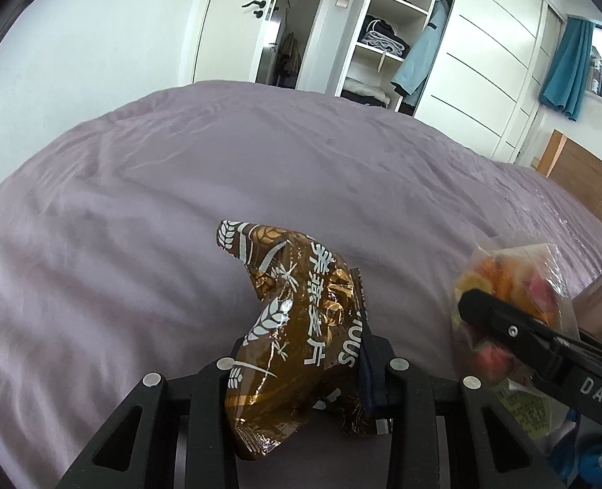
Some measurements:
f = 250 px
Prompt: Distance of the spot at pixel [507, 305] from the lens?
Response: It's roughly 8.6 centimeters from the lens.

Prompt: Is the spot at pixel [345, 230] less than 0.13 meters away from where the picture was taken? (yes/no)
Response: no

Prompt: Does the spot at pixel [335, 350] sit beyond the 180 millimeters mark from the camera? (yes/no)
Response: no

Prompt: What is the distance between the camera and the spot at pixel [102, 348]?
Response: Looks like 7.3 centimeters.

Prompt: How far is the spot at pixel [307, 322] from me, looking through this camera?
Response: 7.0 centimeters, roughly.

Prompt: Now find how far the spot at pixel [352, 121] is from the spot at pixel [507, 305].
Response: My estimate is 49.1 centimeters.

